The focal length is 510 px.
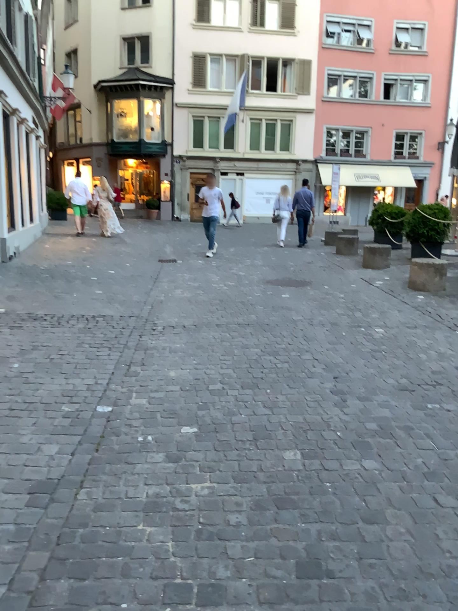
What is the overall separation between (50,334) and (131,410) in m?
1.82

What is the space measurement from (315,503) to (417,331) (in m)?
3.26

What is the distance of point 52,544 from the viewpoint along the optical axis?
6.21 ft

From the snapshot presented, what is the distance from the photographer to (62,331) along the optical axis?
15.1 feet

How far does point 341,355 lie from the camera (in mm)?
4137

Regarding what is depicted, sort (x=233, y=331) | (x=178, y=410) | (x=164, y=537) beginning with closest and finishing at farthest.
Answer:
(x=164, y=537)
(x=178, y=410)
(x=233, y=331)

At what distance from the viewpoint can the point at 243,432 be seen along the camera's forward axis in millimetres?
2779

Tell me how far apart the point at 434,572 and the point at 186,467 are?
44.5 inches

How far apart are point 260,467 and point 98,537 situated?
0.81m

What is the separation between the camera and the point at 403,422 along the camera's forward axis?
115 inches

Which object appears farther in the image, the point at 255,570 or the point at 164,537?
the point at 164,537

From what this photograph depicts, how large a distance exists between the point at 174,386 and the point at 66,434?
0.87 m

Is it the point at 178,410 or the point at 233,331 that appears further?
the point at 233,331

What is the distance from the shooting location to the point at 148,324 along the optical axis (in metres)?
4.92

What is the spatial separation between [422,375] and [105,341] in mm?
2577

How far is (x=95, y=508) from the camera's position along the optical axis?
2.10 meters

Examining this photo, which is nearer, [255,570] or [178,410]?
[255,570]

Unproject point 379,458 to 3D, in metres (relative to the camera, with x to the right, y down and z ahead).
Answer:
(0.75, 0.79, 2.51)

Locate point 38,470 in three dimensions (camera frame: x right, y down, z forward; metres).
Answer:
(-0.89, 0.80, 2.38)

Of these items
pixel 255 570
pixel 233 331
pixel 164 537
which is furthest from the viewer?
pixel 233 331

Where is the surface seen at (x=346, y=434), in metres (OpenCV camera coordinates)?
(0.64, 0.74, 2.76)

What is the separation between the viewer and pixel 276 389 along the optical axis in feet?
11.1

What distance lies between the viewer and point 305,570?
1752mm
